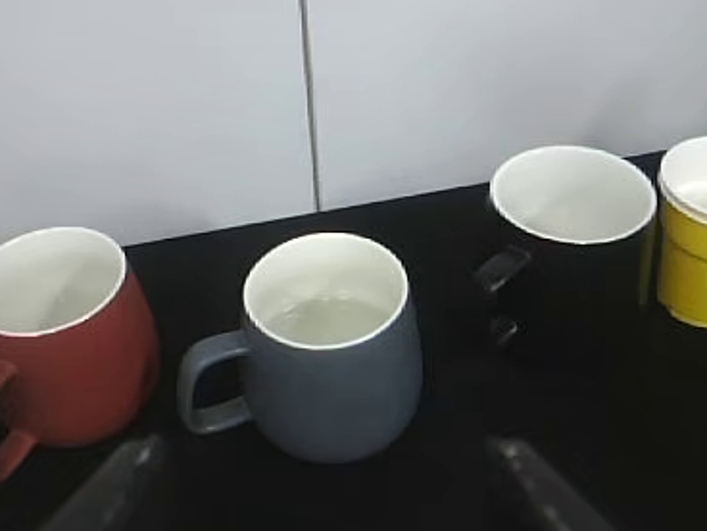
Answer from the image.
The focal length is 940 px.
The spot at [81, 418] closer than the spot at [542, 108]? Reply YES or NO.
YES
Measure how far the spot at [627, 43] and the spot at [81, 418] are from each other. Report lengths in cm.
Just about 40.4 cm.
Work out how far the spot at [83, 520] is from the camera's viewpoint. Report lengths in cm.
Roughly 8.8 cm.
